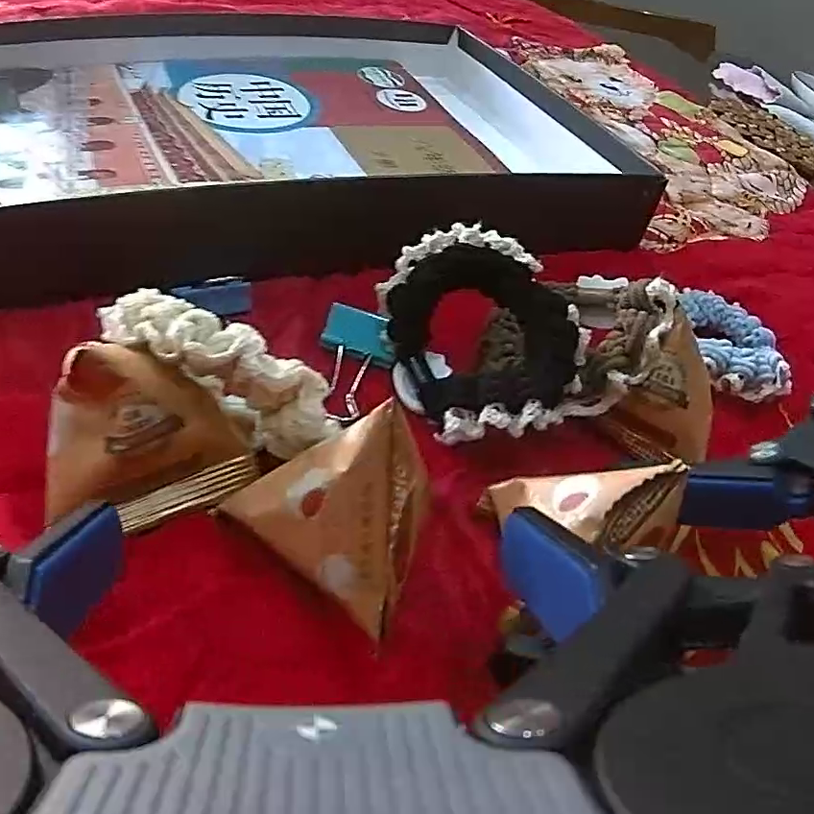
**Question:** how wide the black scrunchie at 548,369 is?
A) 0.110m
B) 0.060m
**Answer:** B) 0.060m

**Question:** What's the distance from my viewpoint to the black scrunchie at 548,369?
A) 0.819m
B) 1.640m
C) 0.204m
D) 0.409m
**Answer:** C) 0.204m

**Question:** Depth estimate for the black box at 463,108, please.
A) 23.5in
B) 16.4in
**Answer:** B) 16.4in

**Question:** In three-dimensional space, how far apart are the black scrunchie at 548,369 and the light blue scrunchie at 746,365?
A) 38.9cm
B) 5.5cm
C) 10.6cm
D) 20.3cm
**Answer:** C) 10.6cm

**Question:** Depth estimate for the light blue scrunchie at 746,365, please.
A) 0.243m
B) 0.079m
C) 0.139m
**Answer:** A) 0.243m

